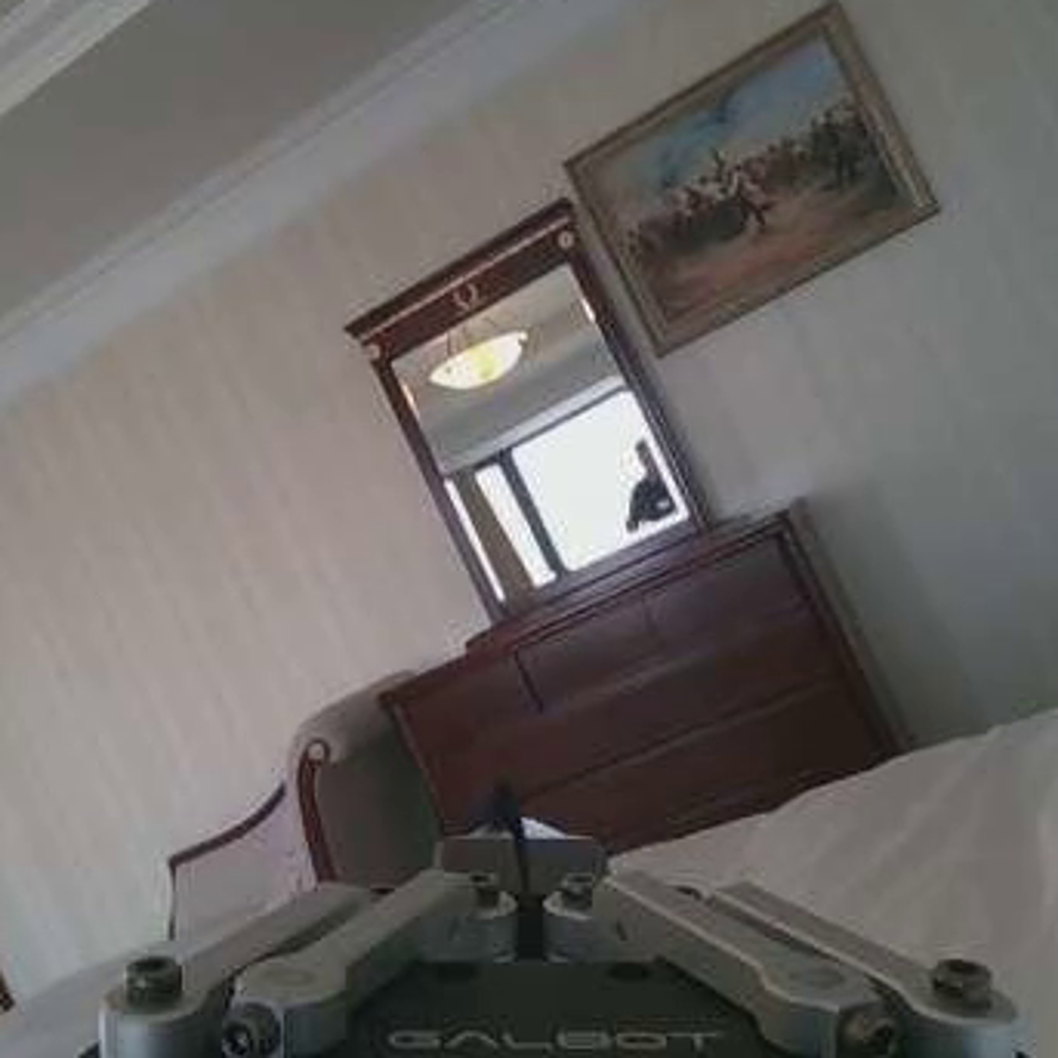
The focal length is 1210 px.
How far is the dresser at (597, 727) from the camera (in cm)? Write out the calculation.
Physical span ≈ 112.8 cm
Edges: (433, 796), (837, 627)
Apparent span = √((837 − 433)² + (796 − 627)²) = 438 px
Depth = focal length × physical span / apparent span = 1210 × 112.8 / 438 = 311.6 cm
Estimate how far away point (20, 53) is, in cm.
273.2
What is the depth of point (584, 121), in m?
3.35
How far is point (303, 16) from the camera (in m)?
3.00
